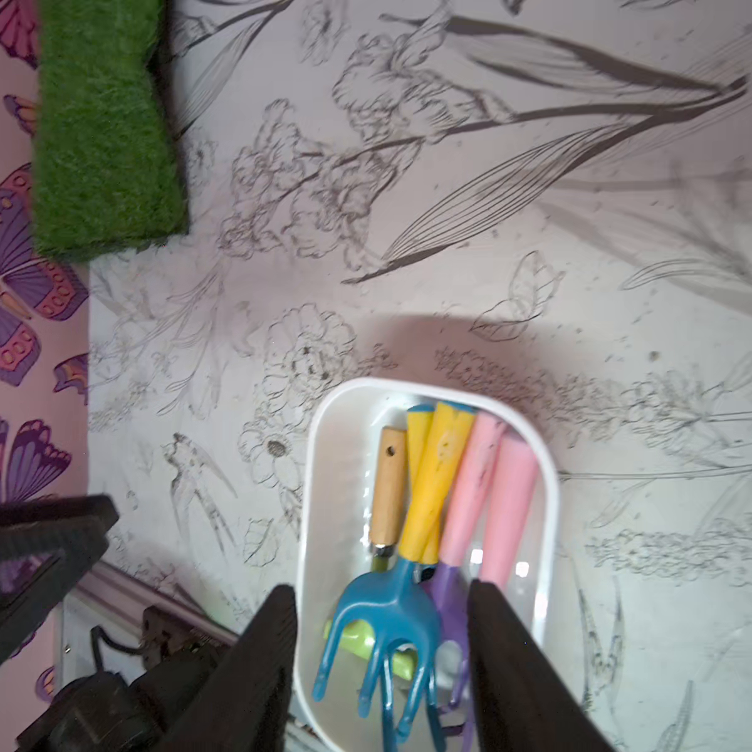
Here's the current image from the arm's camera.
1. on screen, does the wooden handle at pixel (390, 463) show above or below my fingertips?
above
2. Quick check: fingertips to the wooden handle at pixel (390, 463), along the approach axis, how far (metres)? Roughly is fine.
0.19 m
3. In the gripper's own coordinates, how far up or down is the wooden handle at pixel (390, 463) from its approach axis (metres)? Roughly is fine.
0.11 m down
